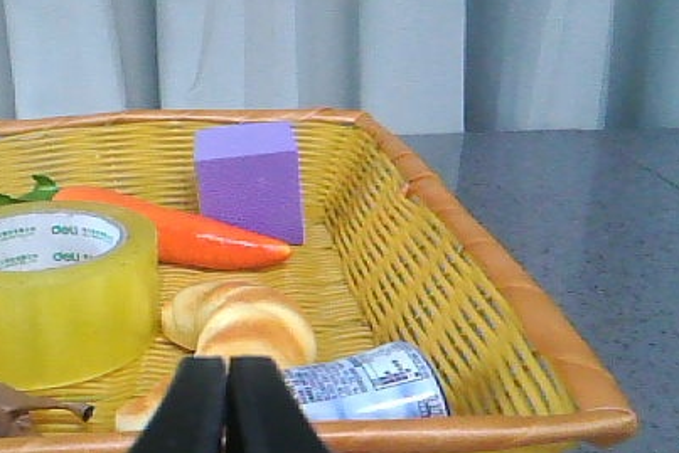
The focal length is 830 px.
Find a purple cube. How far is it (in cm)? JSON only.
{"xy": [251, 179], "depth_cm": 46.8}
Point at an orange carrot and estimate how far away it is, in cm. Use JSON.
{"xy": [181, 229], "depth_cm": 45.8}
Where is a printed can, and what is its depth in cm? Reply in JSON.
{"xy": [374, 383], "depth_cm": 26.1}
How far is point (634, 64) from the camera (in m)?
0.757
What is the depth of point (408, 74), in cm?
73.6
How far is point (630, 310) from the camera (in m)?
0.418
